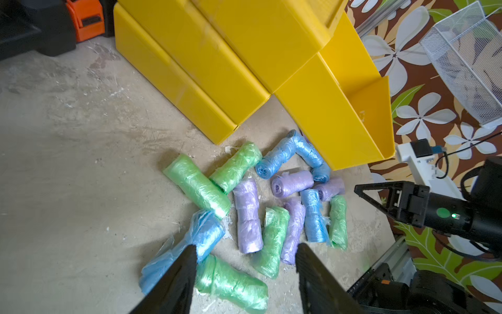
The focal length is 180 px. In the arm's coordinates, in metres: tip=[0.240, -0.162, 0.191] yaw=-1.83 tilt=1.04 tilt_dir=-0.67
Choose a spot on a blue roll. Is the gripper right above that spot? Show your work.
Blue roll: at (201, 234)
Spot straight below the gripper: (173, 248)
Offset right in the image ~ 0.025 m
Offset up in the image ~ 0.016 m
Image right, in the arm's axes = (cos(yaw), sin(yaw)) = (cos(-1.83), sin(-1.83)) = (-0.256, -0.967)
Image up, in the arm's axes = (-sin(yaw), cos(yaw)) = (0.967, -0.256)
Move = offset right * image right + offset up * image up = 0.025 * (-0.256, -0.967) + 0.016 * (0.967, -0.256) = (0.009, -0.028) m
Goal = tip + move = (0.240, -0.162) + (0.009, -0.028) = (0.249, -0.190) m
Length of the move = sqrt(0.009**2 + (-0.028)**2) = 0.029 m
Lined up (within 0.02 m)? 0.029 >= 0.02, so no
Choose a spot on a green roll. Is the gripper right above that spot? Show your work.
Green roll: at (230, 285)
Spot straight below the gripper: (173, 248)
Offset right in the image ~ 0.072 m
Offset up in the image ~ -0.040 m
Image right, in the arm's axes = (cos(yaw), sin(yaw)) = (cos(-1.83), sin(-1.83)) = (-0.256, -0.967)
Image up, in the arm's axes = (-sin(yaw), cos(yaw)) = (0.967, -0.256)
Move = offset right * image right + offset up * image up = 0.072 * (-0.256, -0.967) + (-0.040) * (0.967, -0.256) = (-0.057, -0.059) m
Goal = tip + move = (0.240, -0.162) + (-0.057, -0.059) = (0.183, -0.221) m
Length of the move = sqrt((-0.057)**2 + (-0.059)**2) = 0.082 m
Lined up (within 0.02 m)? 0.082 >= 0.02, so no
